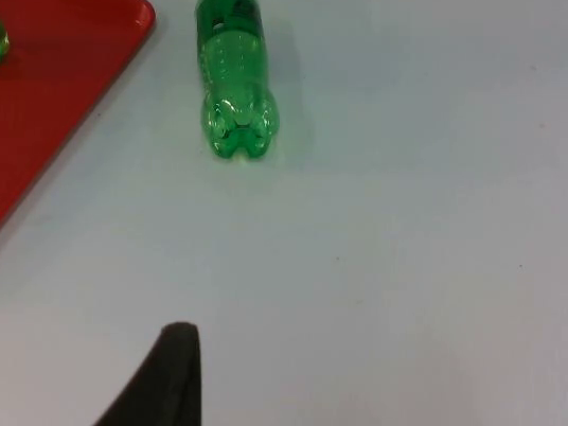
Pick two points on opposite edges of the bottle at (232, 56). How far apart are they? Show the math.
Physical size: about 5.6 cm
Endpoints: (199, 59), (266, 55)
Size in the image = sqrt((266 - 199)^2 + (59 - 55)^2) = 67 px
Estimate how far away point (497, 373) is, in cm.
39.1
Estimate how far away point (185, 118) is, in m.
0.548
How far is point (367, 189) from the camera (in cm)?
48.8
